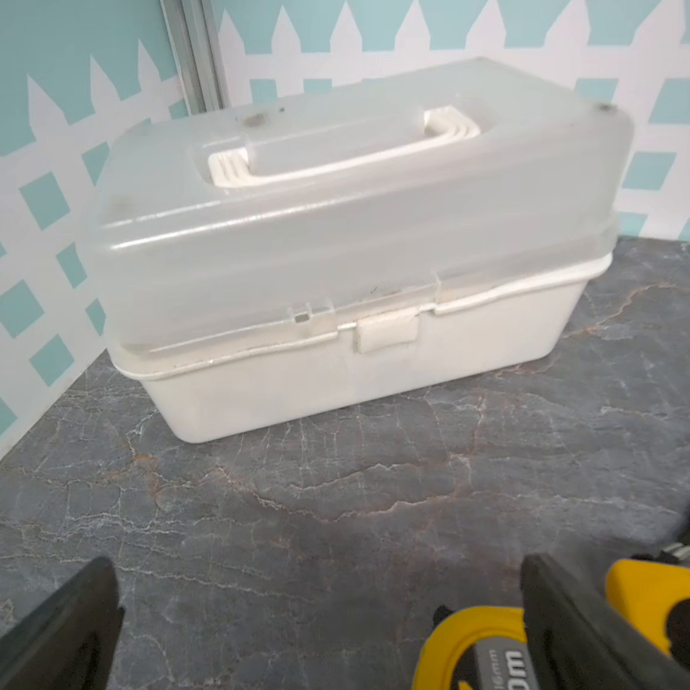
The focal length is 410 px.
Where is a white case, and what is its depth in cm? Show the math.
Position in the image: (341, 251)
Edge pixels: (101, 301), (625, 170)
Apparent span = √((625 − 101)² + (301 − 170)²) = 540 px
Actual span ≈ 23.9 cm
Depth = focal length × actual span / apparent span = 410 × 23.9 / 540 = 18.1 cm
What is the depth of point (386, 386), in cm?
24.0
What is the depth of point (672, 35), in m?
0.295
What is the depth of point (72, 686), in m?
0.083
